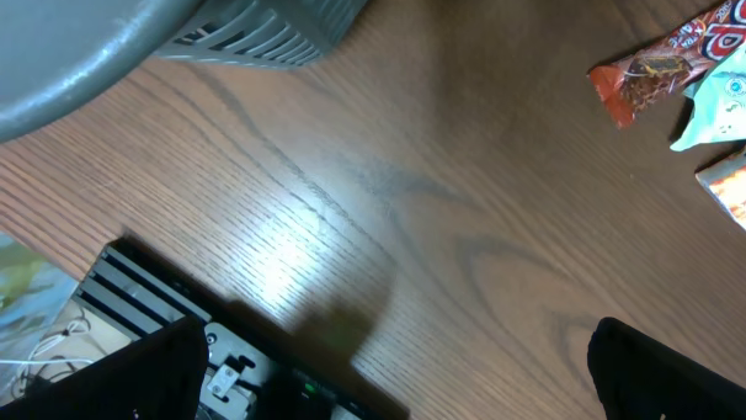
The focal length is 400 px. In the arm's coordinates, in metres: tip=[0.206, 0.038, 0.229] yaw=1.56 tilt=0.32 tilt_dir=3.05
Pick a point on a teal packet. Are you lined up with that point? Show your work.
Teal packet: pixel (740, 112)
Spot straight below the gripper: (388, 199)
Error right in the picture ≈ 0.251 m
Error up in the picture ≈ 0.071 m
Picture right, in the arm's axes = (cos(yaw), sin(yaw)) = (cos(1.56), sin(1.56)) = (0.011, 1.000)
Picture up, in the arm's axes = (-sin(yaw), cos(yaw)) = (-1.000, 0.011)
Move = error right × picture right + error up × picture up = 0.251 × (0.011, 1.000) + 0.071 × (-1.000, 0.011) = (-0.068, 0.252) m
New position = tip + move = (0.206, 0.038) + (-0.068, 0.252) = (0.138, 0.290) m
Distance to move = √((-0.068)² + 0.252²) = 0.261 m
Lined up (within 0.02 m)? 0.261 ≥ 0.02, so no
